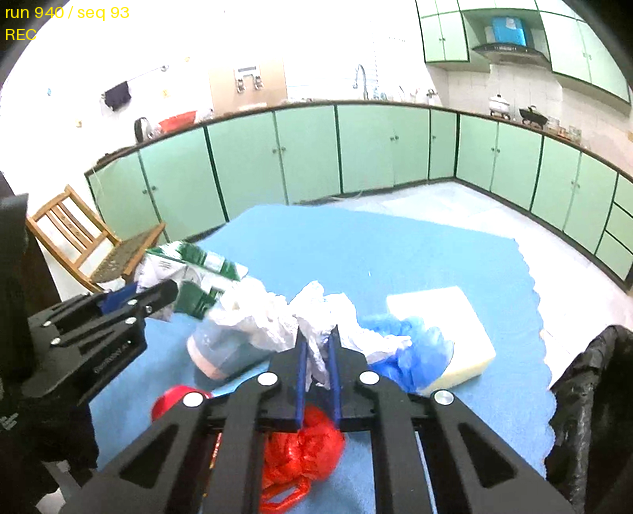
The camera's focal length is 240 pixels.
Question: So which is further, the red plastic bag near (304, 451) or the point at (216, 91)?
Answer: The point at (216, 91)

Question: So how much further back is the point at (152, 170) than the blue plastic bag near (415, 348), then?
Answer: About 1028 millimetres

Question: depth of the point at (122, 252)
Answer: About 732 millimetres

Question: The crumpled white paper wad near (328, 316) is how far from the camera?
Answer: About 122 millimetres

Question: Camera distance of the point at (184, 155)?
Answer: About 1211 millimetres

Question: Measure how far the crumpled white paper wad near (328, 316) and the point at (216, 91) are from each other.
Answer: About 1798 millimetres

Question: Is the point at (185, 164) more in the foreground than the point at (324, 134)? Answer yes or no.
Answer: Yes

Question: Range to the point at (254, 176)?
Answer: About 1488 millimetres

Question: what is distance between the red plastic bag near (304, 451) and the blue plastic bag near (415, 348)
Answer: About 93 millimetres

